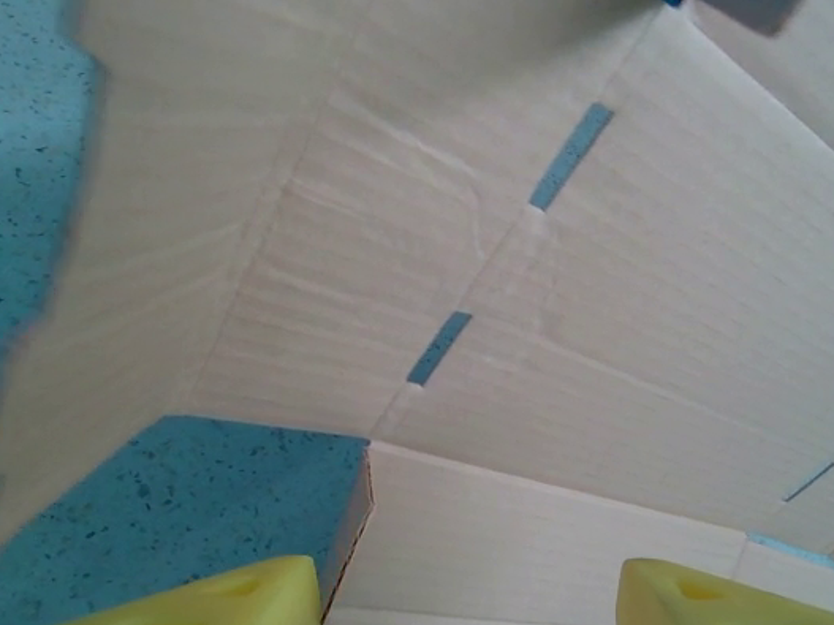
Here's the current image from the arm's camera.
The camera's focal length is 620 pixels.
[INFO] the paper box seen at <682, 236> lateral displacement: 4.2 centimeters right.
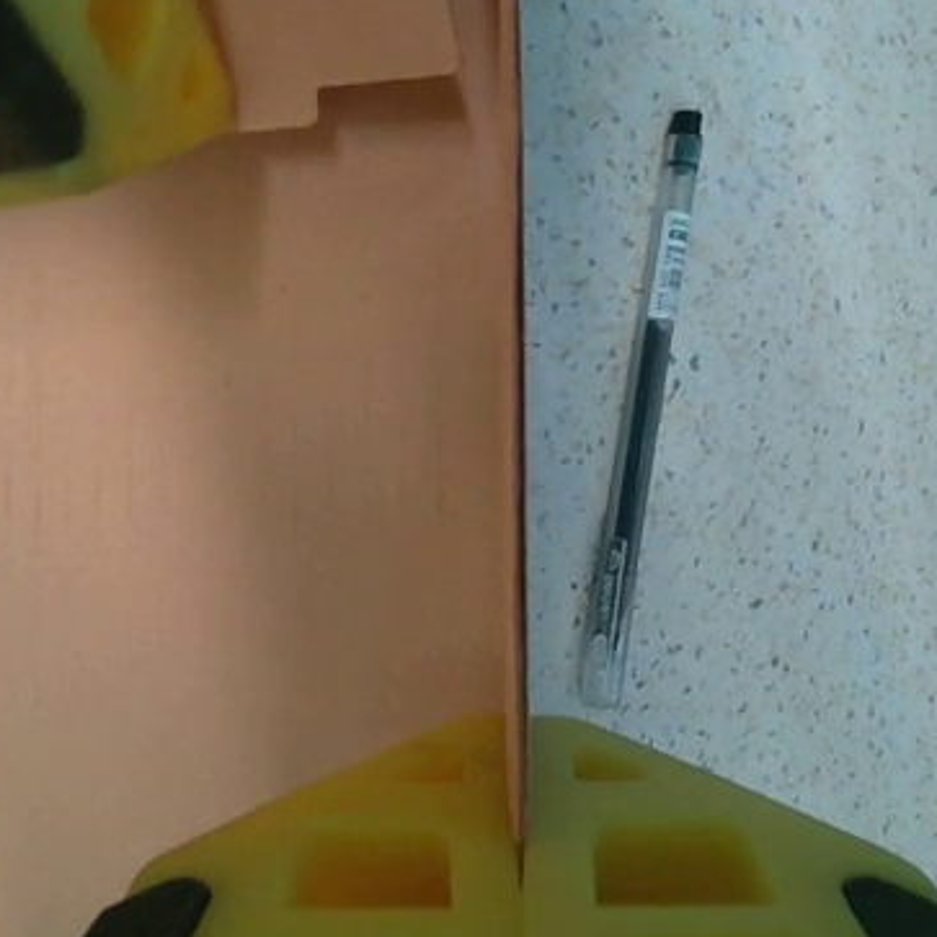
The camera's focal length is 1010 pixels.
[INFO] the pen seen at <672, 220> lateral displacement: 3.7 centimeters right.
